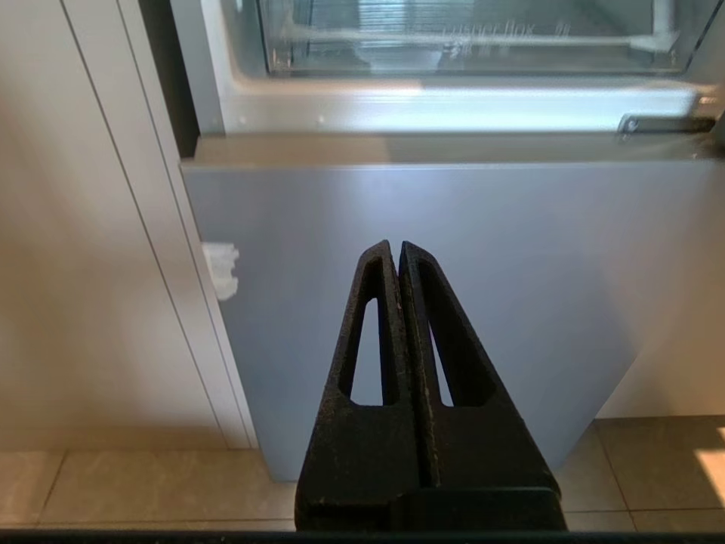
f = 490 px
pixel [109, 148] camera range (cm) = 56.5
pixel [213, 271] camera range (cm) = 59.0
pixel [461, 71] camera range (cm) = 52.5
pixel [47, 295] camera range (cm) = 73.7
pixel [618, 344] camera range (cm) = 73.2
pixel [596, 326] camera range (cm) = 69.9
